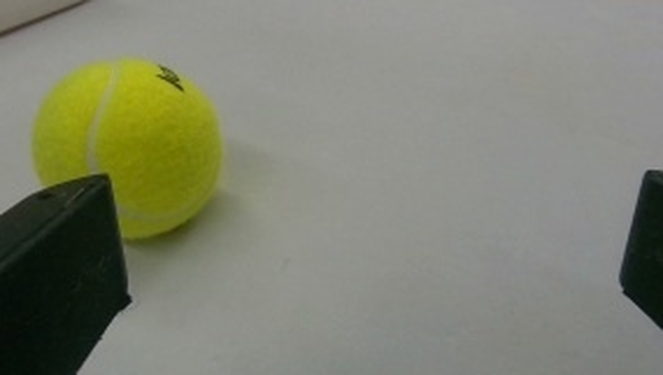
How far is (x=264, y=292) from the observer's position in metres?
0.173

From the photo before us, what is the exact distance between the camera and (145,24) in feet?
1.343

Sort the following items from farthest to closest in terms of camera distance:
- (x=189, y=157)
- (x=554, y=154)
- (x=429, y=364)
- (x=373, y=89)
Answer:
(x=373, y=89)
(x=554, y=154)
(x=189, y=157)
(x=429, y=364)

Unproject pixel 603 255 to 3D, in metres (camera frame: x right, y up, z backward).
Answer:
(0.094, -0.023, -0.172)

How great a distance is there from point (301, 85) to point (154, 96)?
134 mm

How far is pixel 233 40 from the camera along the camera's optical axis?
360 millimetres

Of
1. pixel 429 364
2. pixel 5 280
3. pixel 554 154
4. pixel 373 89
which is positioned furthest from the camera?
pixel 373 89

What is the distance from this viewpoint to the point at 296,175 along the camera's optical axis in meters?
0.225

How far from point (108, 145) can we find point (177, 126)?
0.023 m

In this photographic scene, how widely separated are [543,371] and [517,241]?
0.174 ft

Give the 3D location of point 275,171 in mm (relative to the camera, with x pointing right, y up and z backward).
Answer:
(-25, 7, -230)

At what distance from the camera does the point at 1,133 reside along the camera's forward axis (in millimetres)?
282

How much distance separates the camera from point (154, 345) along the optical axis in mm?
159

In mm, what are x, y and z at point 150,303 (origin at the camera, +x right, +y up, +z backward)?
(-63, -40, -174)

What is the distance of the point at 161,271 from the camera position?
18.6 cm

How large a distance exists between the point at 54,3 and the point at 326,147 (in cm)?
33.8

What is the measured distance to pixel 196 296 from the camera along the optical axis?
17.4cm

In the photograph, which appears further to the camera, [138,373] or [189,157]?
[189,157]

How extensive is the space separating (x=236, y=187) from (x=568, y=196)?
0.137 meters

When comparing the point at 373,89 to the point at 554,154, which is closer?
the point at 554,154

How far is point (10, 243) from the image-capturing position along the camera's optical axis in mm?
66

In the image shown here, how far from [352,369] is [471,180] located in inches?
3.94

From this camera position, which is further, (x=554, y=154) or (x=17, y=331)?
(x=554, y=154)
